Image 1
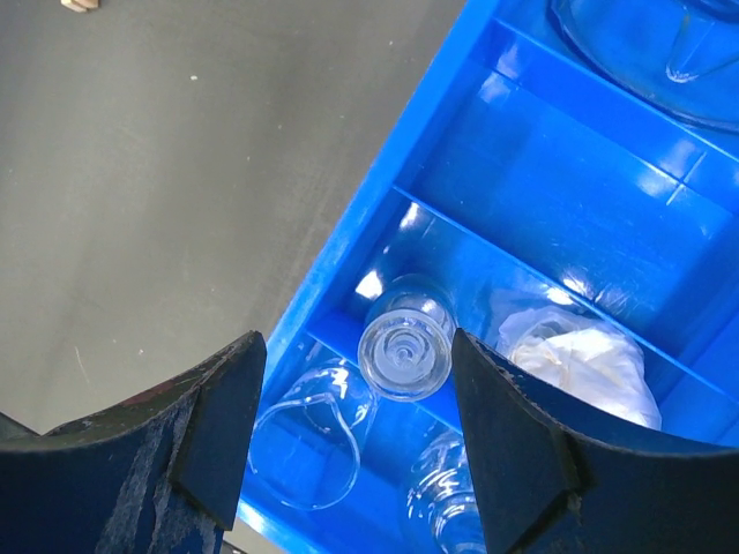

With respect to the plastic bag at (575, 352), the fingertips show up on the left side of the frame.
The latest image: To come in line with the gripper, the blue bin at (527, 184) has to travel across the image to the left.
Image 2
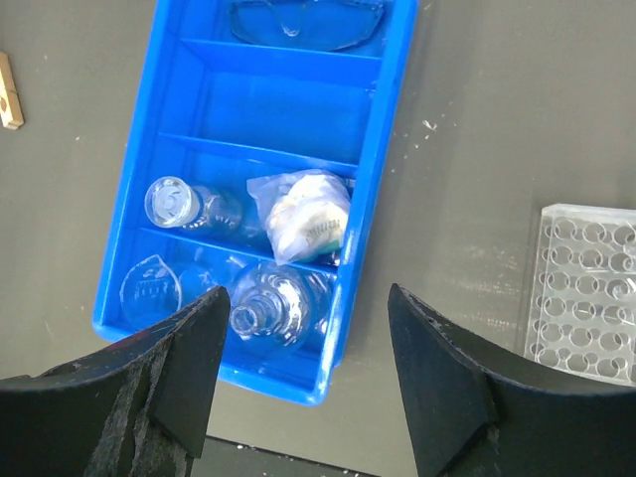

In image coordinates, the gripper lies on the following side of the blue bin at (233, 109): right.
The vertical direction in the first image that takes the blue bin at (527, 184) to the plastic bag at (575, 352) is down.
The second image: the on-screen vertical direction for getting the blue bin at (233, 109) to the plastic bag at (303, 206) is down
